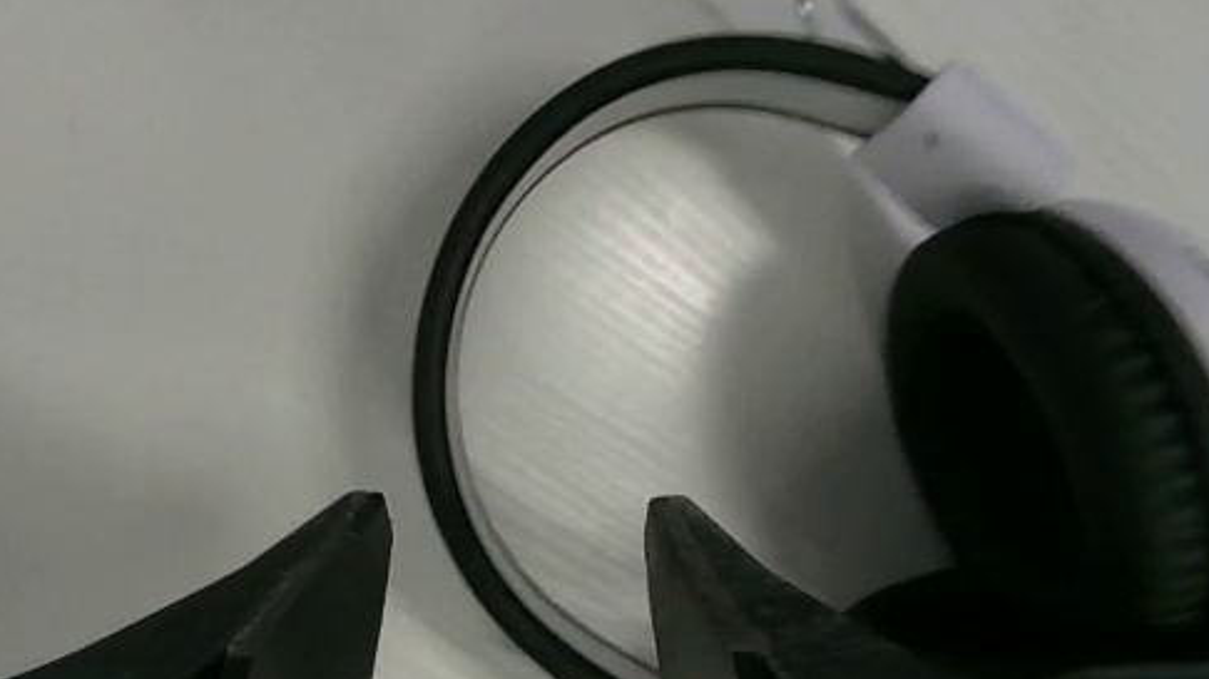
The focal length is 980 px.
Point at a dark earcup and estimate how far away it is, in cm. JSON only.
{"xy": [1065, 429], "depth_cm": 17.5}
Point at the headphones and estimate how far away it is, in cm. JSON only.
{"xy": [1115, 394], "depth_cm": 16.7}
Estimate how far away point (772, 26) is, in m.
0.238
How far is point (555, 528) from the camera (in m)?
0.232
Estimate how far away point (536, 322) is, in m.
0.229
